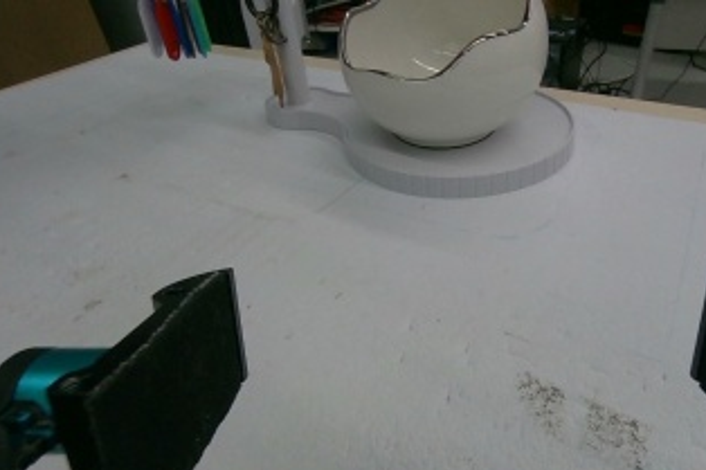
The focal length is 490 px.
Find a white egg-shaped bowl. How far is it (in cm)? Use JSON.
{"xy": [423, 41], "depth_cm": 35.9}
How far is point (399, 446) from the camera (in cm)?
17.9
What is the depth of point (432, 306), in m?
0.233
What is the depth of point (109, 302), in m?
0.249
